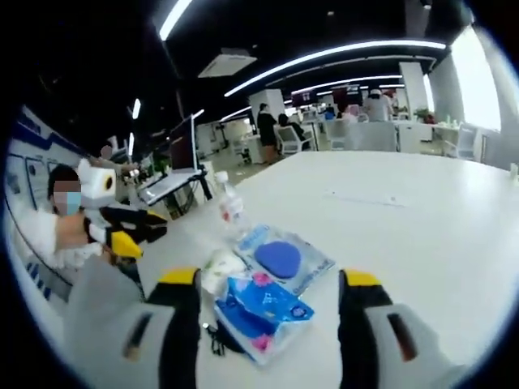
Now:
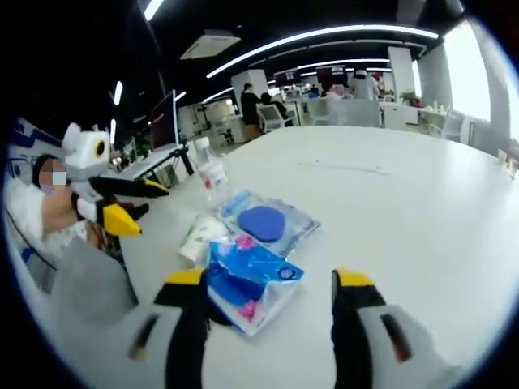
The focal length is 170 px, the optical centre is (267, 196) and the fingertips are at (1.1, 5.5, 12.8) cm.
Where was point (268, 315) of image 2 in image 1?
[279, 348]
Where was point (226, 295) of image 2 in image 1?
[241, 327]
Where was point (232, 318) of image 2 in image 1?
[245, 348]
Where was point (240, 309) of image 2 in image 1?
[253, 341]
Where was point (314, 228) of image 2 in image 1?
[328, 267]
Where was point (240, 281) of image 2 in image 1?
[255, 317]
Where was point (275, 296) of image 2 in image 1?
[286, 332]
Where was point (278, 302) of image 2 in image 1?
[289, 337]
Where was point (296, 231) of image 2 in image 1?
[310, 269]
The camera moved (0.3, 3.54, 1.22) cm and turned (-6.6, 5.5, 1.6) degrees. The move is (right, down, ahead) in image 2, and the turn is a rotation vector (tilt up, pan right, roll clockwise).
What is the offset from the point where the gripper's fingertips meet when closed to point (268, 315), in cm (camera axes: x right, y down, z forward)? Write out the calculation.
Same point in image 1: (279, 348)
Lens distortion: too large to triangulate
Depth ≈ 15.2 cm
Right of the camera ≈ 0.1 cm
Down from the camera ≈ 12.9 cm
From the fingertips = (right, down, depth) - fingertips = (0.1, 12.9, 15.2) - (1.1, 5.5, 12.8) = (-1.0, 7.4, 2.4) cm
Between the fingers? no
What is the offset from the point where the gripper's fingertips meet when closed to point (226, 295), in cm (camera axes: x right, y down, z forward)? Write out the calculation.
Same point in image 1: (241, 327)
Lens distortion: too large to triangulate
Depth ≈ 18.7 cm
Right of the camera ≈ -5.2 cm
Down from the camera ≈ 12.7 cm
From the fingertips = (right, down, depth) - fingertips = (-5.2, 12.7, 18.7) - (1.1, 5.5, 12.8) = (-6.3, 7.2, 5.9) cm
Between the fingers? no
